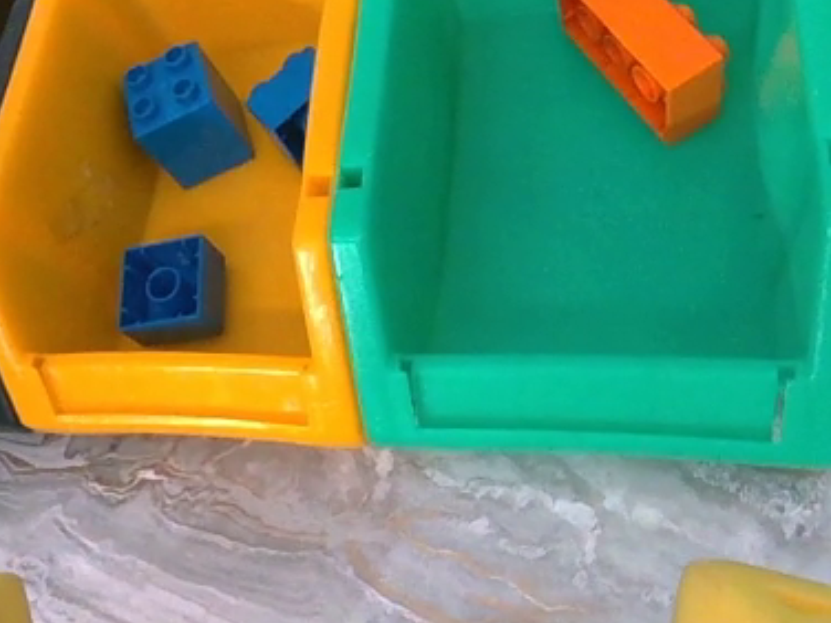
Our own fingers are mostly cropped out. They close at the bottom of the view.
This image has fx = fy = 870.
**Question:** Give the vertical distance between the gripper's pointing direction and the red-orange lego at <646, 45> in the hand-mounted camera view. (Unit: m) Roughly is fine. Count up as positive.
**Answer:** 0.03

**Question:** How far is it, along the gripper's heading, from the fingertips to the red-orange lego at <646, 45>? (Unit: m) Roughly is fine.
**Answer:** 0.20

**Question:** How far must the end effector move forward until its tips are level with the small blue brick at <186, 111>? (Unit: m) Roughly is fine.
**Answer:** 0.23

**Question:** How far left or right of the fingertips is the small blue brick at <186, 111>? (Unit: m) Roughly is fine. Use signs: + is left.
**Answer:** 0.06

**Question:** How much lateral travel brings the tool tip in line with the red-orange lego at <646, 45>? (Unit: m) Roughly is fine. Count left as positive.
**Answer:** -0.09

